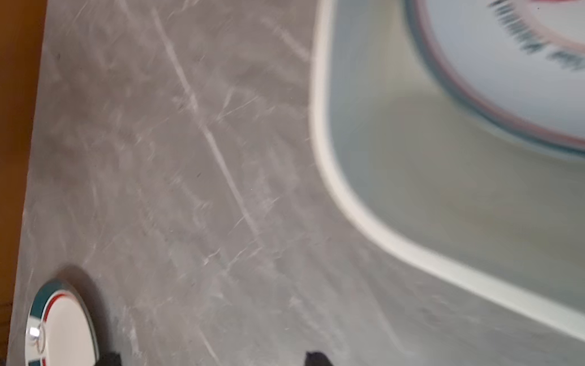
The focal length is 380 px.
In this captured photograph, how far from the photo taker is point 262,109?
0.349 m

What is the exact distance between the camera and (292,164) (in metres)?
0.333

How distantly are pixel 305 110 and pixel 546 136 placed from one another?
16.6 cm

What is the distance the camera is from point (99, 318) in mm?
469

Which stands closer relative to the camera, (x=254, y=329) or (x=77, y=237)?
(x=254, y=329)

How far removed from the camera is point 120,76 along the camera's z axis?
45.3 centimetres

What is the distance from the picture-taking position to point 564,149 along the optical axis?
204 millimetres

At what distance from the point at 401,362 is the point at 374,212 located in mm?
136

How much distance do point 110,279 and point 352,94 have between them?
15.02 inches

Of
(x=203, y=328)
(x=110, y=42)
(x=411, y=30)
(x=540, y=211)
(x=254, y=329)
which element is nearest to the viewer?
(x=411, y=30)

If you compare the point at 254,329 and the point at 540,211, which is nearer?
the point at 540,211

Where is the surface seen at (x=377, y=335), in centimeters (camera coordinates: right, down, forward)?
(5.6, 10.1, 30.1)

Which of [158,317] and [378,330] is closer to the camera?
[378,330]

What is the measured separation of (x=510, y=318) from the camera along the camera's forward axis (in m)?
0.264

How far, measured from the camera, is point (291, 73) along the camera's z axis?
334mm

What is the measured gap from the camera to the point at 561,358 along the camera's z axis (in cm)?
25.4

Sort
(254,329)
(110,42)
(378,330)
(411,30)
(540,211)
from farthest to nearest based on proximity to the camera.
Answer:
1. (110,42)
2. (254,329)
3. (378,330)
4. (540,211)
5. (411,30)

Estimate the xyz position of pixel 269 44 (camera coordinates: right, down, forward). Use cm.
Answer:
(-2.4, -11.9, 34.5)

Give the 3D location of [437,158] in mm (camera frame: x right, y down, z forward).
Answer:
(89, -16, 272)

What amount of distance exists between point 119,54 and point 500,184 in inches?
16.88

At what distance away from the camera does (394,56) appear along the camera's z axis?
0.895 ft

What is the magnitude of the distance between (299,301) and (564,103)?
8.37 inches

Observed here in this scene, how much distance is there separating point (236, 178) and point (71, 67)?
361 millimetres
